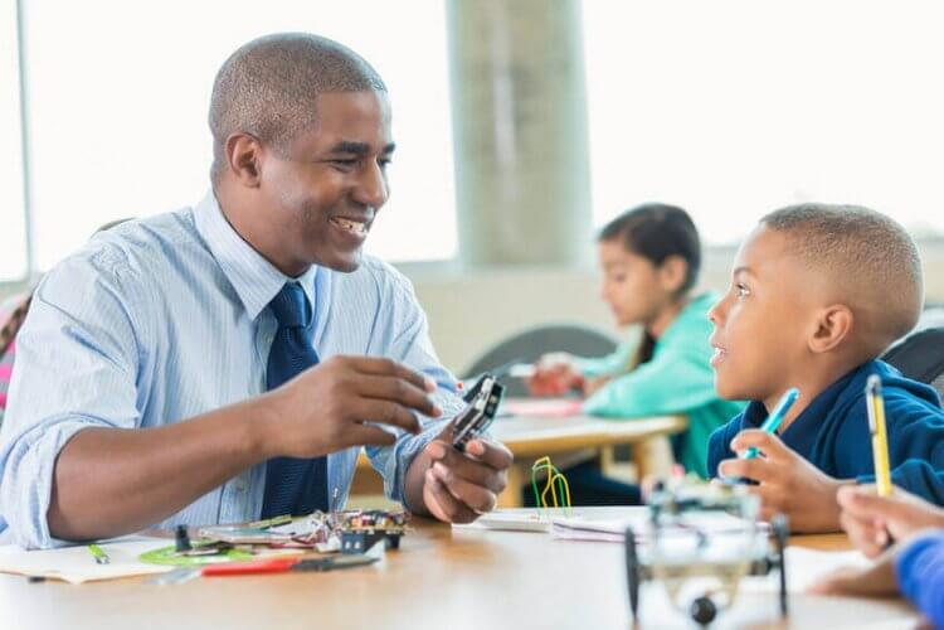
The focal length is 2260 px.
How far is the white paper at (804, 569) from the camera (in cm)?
166.2
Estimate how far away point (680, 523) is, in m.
1.83
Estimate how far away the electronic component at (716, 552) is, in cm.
149.0
